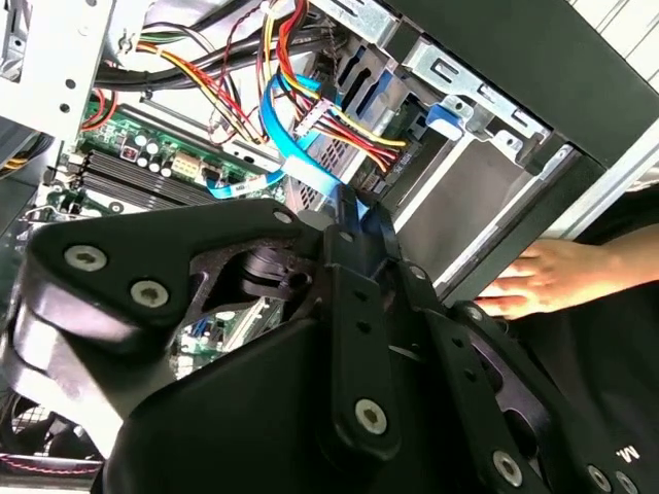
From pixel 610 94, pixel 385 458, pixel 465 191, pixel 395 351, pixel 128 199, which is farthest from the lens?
pixel 128 199

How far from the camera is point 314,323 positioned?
90 millimetres

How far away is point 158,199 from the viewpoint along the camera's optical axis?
1.102ft

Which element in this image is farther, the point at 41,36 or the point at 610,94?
the point at 610,94

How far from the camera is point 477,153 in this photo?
0.27 m

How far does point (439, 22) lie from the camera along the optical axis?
14.6 centimetres

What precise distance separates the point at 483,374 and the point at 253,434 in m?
0.05

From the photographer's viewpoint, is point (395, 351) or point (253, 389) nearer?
point (253, 389)

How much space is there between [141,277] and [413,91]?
16.0cm

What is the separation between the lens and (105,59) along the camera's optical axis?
23.5 centimetres

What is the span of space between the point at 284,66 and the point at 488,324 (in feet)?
0.42

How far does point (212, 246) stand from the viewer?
8.9cm

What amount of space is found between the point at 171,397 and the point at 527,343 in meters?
0.74

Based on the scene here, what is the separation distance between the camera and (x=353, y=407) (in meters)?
0.07

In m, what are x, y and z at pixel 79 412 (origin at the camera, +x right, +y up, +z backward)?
(-0.043, -0.029, -0.069)

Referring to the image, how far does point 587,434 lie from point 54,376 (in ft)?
0.36

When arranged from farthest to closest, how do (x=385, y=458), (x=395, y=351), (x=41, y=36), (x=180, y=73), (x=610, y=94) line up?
(x=180, y=73) > (x=610, y=94) > (x=41, y=36) > (x=395, y=351) > (x=385, y=458)

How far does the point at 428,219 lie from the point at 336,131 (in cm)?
14.4

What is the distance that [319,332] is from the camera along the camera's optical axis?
0.09m

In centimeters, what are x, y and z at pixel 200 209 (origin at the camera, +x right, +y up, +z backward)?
(-3.0, 0.8, -9.7)

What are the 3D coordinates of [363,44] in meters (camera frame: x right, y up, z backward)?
(0.022, 0.126, -0.255)

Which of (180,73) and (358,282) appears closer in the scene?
(358,282)

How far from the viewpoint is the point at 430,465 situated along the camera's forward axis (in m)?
0.07
